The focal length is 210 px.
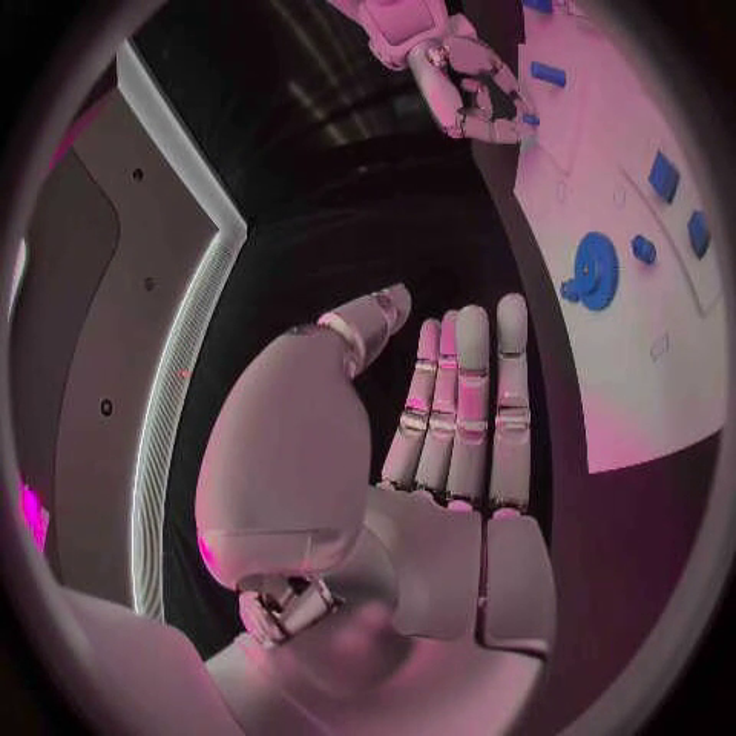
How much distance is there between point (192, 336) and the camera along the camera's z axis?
1050mm

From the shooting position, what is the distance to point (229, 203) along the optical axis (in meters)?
1.296

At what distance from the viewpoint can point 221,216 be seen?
1.240 m

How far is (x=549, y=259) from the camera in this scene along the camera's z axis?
0.214 meters
